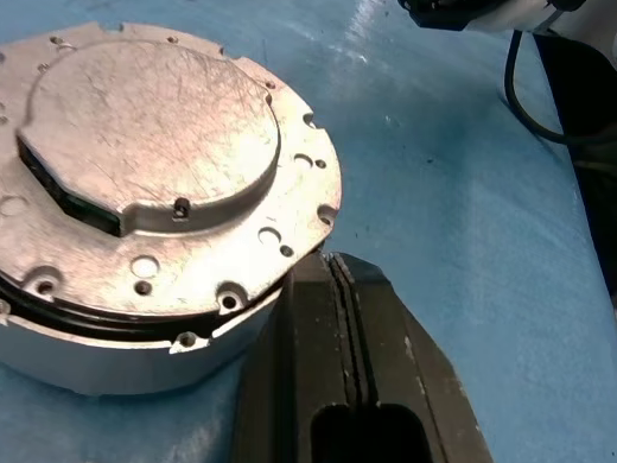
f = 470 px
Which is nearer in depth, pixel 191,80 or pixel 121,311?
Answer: pixel 121,311
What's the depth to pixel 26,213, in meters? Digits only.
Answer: 0.083
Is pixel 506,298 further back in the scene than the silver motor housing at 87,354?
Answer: yep
